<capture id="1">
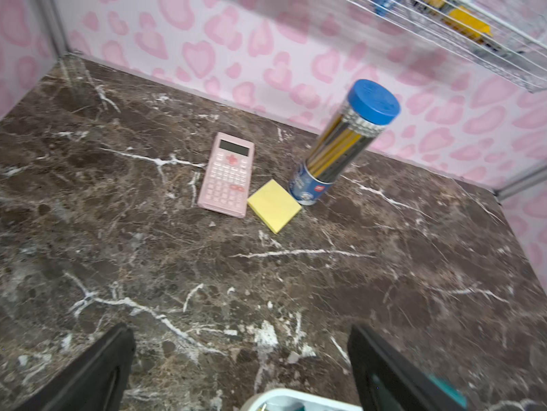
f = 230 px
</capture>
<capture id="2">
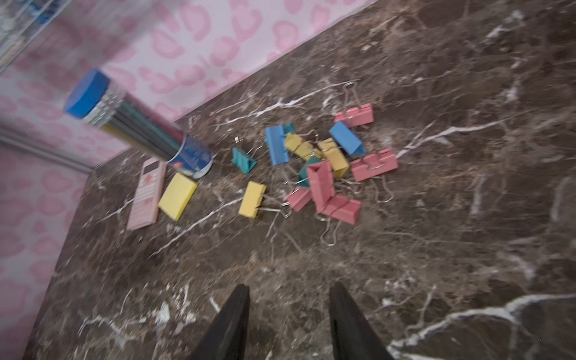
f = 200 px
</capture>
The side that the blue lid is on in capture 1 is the right.
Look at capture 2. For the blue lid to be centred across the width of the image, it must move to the right.
